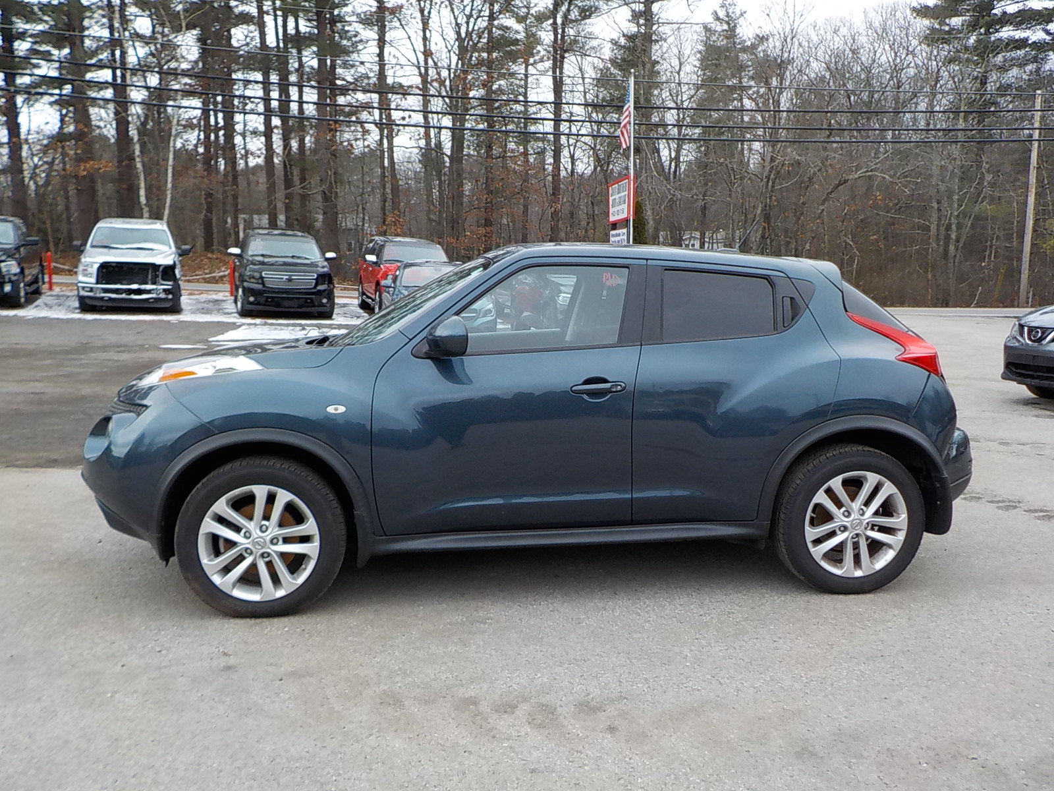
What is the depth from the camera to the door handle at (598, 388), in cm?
378.0
